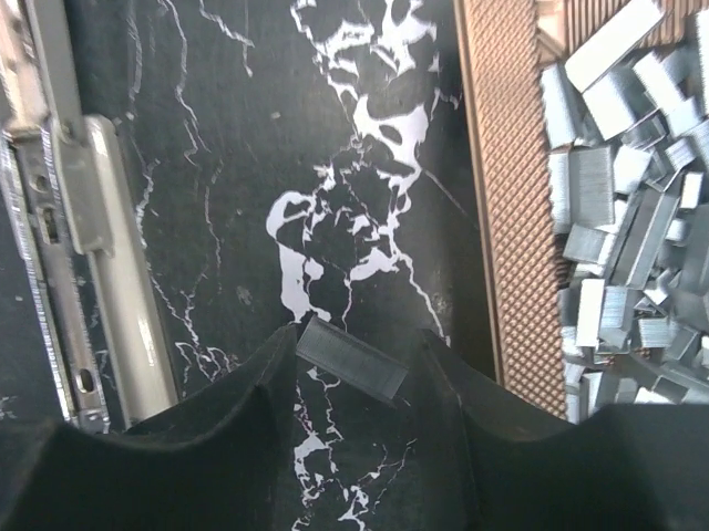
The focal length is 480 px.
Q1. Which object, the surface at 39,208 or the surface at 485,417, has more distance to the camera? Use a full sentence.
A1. Out of the surface at 39,208 and the surface at 485,417, the one further from the camera is the surface at 39,208.

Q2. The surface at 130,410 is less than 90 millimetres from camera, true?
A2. nope

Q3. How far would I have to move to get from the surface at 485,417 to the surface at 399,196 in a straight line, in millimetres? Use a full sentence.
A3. The Euclidean distance from the surface at 485,417 to the surface at 399,196 measures 117 millimetres.

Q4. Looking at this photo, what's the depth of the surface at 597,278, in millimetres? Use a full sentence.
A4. The picture puts the surface at 597,278 at a depth of 174 millimetres.

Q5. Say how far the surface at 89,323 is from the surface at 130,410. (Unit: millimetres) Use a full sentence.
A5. Between the surface at 89,323 and the surface at 130,410, the distance is 39 millimetres.

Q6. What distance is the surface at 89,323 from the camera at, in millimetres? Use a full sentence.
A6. The picture puts the surface at 89,323 at a depth of 171 millimetres.

